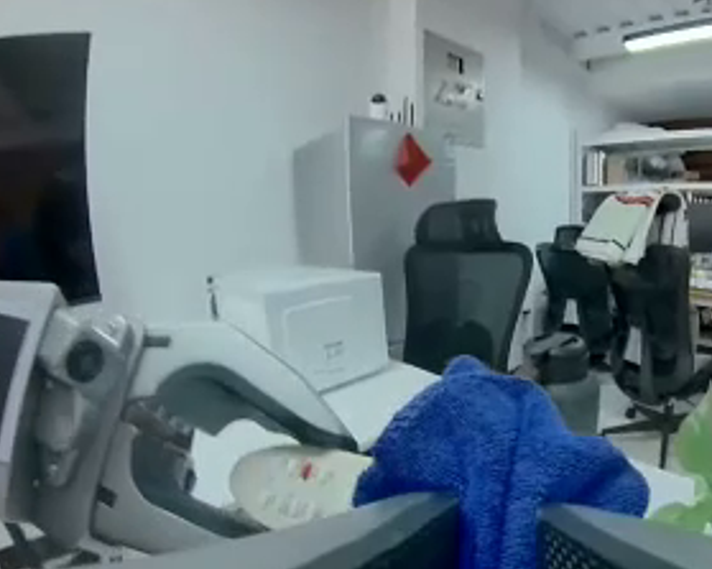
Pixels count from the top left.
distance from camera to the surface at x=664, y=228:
4 feet
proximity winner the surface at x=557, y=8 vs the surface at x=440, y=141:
the surface at x=440, y=141
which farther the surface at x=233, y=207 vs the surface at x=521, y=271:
the surface at x=233, y=207
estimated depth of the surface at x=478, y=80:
7 feet
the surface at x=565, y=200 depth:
10 feet
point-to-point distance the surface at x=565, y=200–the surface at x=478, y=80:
5 feet
